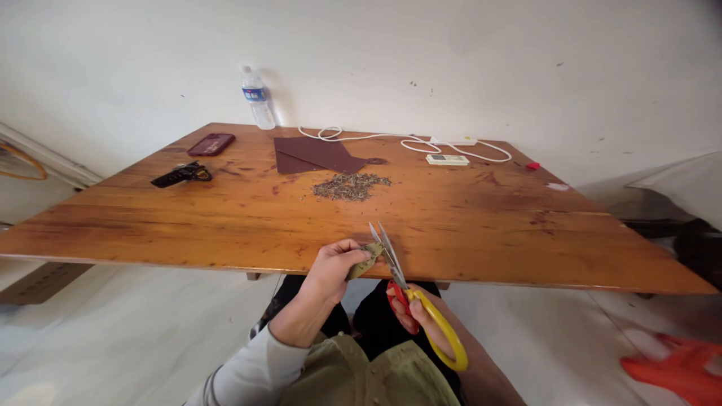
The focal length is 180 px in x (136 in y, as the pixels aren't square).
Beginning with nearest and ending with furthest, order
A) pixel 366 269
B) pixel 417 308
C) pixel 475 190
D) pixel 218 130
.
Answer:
1. pixel 417 308
2. pixel 366 269
3. pixel 475 190
4. pixel 218 130

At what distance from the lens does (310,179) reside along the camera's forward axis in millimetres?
454

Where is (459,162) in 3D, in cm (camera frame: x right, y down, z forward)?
(32.0, -16.4, 53.4)

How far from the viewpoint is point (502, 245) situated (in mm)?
335

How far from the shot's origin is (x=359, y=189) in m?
0.43

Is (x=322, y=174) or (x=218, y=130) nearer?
(x=322, y=174)

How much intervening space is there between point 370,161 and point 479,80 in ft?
1.64

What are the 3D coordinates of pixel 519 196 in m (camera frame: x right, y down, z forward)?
(0.421, -0.022, 0.448)

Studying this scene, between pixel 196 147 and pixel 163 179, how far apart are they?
202mm

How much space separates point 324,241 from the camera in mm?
320

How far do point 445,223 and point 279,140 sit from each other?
597 mm

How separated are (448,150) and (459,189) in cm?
25.7

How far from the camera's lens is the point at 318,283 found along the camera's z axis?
0.656 feet

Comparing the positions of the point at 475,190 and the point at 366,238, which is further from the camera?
the point at 475,190

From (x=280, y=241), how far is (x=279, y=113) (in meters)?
0.64

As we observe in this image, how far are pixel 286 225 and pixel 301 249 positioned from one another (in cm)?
7.0

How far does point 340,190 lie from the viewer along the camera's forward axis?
0.42 meters

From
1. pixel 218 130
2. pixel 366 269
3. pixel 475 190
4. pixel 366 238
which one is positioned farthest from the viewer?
pixel 218 130

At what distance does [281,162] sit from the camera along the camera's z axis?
1.634 ft

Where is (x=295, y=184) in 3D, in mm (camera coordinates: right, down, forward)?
(-143, -60, 433)

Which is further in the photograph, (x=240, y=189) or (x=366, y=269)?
(x=240, y=189)

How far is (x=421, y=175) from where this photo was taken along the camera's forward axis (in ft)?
1.61

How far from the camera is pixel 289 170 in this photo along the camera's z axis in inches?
18.63
